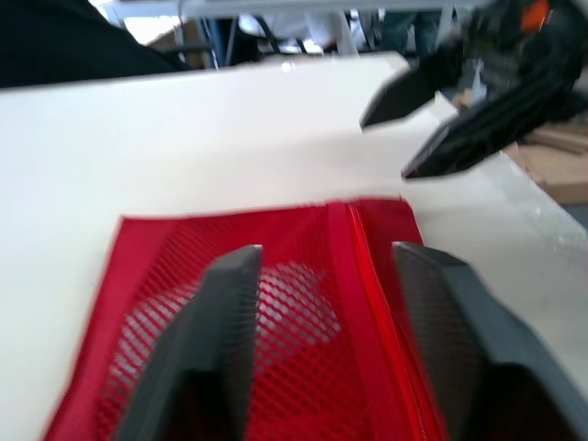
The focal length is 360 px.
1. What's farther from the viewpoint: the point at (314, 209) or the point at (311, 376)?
point at (314, 209)
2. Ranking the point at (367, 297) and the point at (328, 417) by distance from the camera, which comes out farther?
point at (367, 297)
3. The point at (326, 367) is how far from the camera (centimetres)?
14.8
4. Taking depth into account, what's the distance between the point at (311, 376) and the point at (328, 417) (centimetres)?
1.7
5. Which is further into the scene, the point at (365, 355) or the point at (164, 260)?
point at (164, 260)
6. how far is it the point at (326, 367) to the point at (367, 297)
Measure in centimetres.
3.6
